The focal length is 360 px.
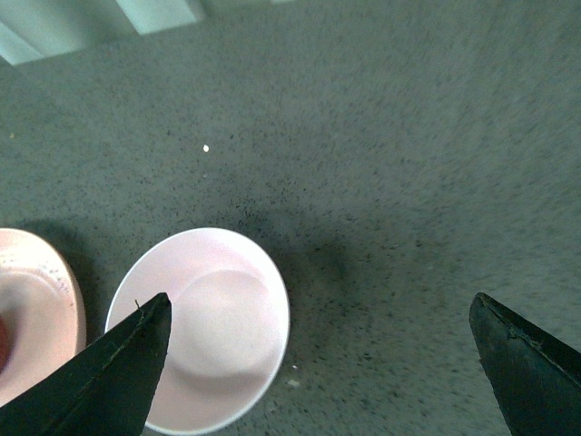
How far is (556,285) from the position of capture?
0.220 meters

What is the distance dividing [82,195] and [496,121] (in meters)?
0.367

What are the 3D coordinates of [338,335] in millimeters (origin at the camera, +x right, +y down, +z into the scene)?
(31, 74, 235)

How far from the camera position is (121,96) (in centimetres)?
39.6

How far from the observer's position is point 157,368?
0.091 metres

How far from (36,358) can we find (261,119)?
26.6 cm

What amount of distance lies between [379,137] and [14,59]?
49.7 cm

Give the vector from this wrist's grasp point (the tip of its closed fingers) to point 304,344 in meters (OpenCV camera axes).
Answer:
(0.001, 0.058, 0.137)

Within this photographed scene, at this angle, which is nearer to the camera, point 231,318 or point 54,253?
point 231,318

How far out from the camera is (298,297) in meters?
0.252

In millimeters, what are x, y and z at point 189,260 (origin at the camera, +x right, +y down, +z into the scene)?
(-72, 27, 256)

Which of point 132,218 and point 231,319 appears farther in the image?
point 132,218

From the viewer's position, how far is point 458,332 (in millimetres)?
220

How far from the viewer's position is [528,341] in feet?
0.256

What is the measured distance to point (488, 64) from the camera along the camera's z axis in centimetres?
30.4

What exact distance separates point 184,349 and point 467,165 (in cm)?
24.4

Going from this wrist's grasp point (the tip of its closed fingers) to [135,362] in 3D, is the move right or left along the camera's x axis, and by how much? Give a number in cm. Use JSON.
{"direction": "left", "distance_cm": 4.2}

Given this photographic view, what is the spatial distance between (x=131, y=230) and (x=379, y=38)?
29.1 centimetres

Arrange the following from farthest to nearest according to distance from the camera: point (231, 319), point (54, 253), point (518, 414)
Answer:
point (54, 253)
point (231, 319)
point (518, 414)

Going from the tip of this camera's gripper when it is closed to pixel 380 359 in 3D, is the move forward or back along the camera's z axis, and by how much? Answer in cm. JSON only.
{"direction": "forward", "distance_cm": 12.3}

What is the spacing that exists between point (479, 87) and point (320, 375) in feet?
0.848

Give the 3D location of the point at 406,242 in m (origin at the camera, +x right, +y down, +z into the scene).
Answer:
(0.081, 0.014, 0.253)

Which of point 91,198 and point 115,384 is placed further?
point 91,198

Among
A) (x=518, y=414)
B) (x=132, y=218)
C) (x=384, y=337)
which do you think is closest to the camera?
(x=518, y=414)

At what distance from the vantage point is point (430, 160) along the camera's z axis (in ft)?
0.907

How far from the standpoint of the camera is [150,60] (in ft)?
1.360

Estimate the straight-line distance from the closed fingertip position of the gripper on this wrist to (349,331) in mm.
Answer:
146
